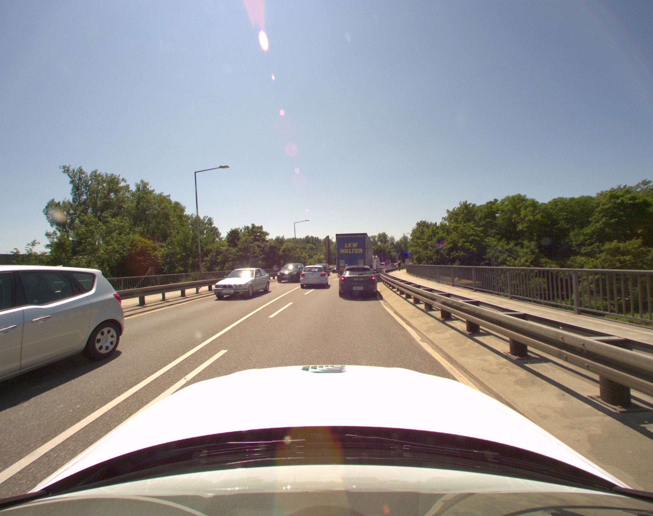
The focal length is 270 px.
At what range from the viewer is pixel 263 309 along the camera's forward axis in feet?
29.5

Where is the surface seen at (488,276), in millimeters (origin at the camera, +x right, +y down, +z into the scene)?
(5761, 670, 9719)

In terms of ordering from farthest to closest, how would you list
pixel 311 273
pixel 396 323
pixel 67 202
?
pixel 67 202 → pixel 311 273 → pixel 396 323

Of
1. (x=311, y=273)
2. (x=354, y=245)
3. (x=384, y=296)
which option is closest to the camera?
(x=384, y=296)

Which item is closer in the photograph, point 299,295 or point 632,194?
point 299,295

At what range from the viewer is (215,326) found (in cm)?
662

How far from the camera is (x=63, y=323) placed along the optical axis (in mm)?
3684

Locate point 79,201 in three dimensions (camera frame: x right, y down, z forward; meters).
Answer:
(-54.66, -12.30, 58.06)

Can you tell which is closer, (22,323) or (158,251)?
(22,323)

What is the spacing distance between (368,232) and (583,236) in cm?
6054

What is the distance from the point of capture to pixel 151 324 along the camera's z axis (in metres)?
6.79

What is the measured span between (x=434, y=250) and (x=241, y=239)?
121 feet

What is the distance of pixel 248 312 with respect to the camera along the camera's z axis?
8325 millimetres

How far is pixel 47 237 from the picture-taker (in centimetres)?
3575

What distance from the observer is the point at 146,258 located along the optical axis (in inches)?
1873

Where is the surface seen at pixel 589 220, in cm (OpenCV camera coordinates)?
(5876, -828, 6167)

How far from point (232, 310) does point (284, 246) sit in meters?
35.3

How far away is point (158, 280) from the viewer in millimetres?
14787

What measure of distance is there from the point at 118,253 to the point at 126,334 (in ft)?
159

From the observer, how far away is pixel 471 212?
70219mm

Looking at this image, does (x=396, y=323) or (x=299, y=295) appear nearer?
(x=396, y=323)

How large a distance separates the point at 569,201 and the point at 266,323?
268 feet

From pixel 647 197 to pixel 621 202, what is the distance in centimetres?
1116
